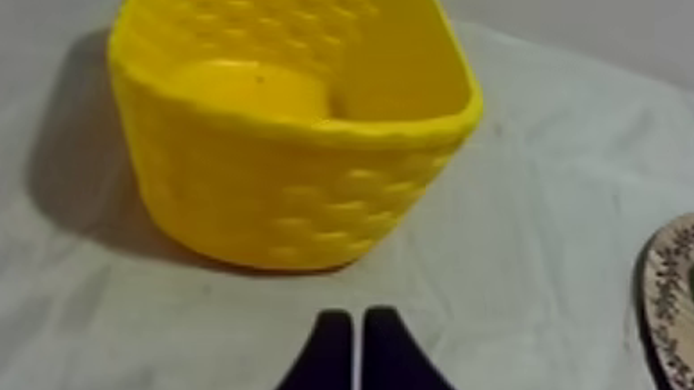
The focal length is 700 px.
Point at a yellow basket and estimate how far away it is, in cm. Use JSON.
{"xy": [254, 156], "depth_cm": 30.6}
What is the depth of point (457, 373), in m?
0.357
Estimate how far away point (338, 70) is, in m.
0.521
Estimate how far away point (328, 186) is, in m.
0.327
